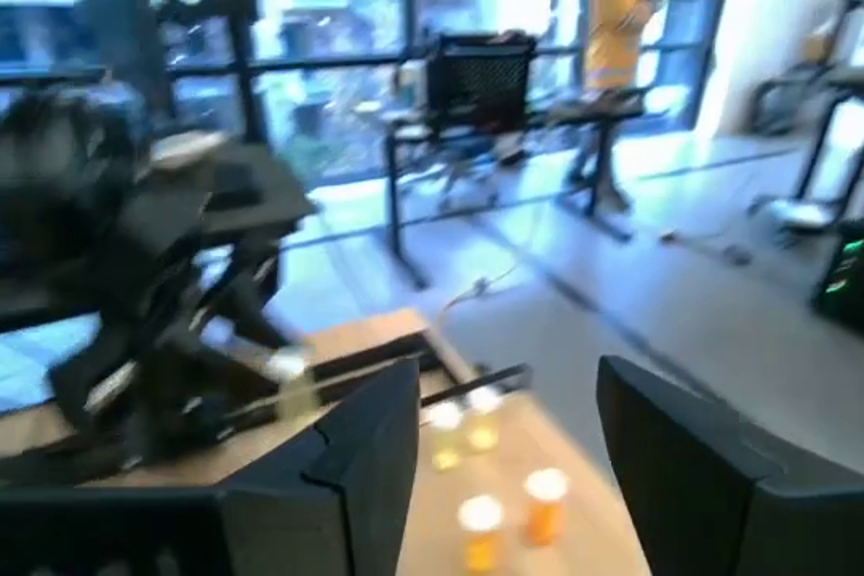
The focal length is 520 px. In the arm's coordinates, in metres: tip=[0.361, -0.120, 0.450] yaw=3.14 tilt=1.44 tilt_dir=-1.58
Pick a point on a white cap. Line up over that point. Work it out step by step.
White cap: pixel (480, 514)
Going straight down, the gripper lands: below the image
Offset right in the image ≈ 0.003 m
Offset up in the image ≈ 0.159 m
Image right, in the arm's axes = (cos(yaw), sin(yaw)) = (cos(3.14), sin(3.14)) = (-1.000, 0.002)
Image up, in the arm's axes = (-sin(yaw), cos(yaw)) = (-0.002, -1.000)
Move = offset right * image right + offset up * image up = 0.003 * (-1.000, 0.002) + 0.159 * (-0.002, -1.000) = (-0.003, -0.159) m
New position = tip + move = (0.361, -0.120) + (-0.003, -0.159) = (0.358, -0.279) m
Length of the move = sqrt((-0.003)^2 + (-0.159)^2) = 0.159 m
Lined up already (within 0.02 m)? 0.159 >= 0.02, so no
